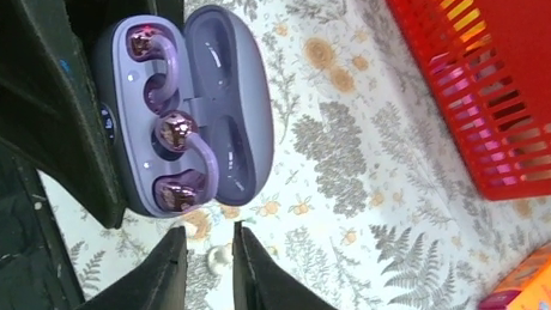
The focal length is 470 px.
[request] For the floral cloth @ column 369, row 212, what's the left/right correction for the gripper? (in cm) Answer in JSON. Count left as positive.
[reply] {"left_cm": -16.9}
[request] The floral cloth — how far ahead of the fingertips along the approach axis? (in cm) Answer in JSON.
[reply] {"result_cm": 21.7}
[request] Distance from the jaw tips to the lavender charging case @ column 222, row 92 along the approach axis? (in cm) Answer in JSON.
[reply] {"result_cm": 3.0}
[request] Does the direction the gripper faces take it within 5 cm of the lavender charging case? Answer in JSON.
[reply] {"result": true}
